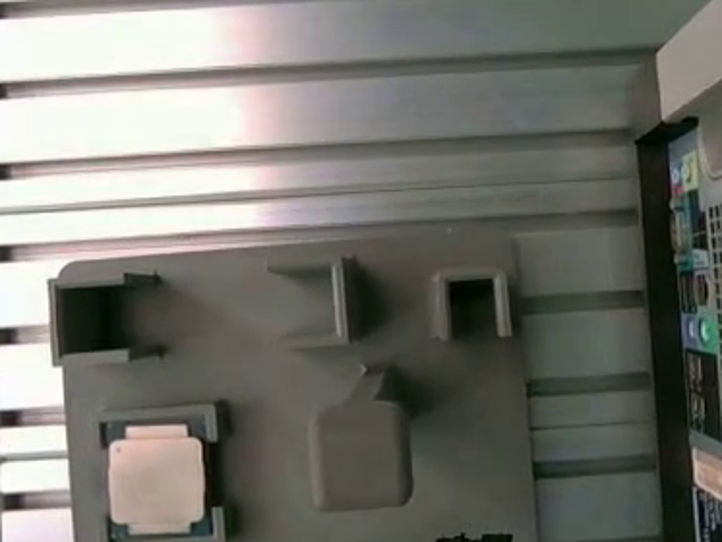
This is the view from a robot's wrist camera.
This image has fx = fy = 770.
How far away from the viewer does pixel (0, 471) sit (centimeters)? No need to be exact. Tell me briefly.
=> About 38 centimetres from the camera.
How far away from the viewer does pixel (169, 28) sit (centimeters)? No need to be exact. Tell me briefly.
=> About 38 centimetres from the camera.
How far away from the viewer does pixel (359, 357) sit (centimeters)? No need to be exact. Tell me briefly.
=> About 37 centimetres from the camera.
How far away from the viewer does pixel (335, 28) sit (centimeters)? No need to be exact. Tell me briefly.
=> About 38 centimetres from the camera.
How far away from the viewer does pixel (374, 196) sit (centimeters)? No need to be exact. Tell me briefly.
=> About 37 centimetres from the camera.
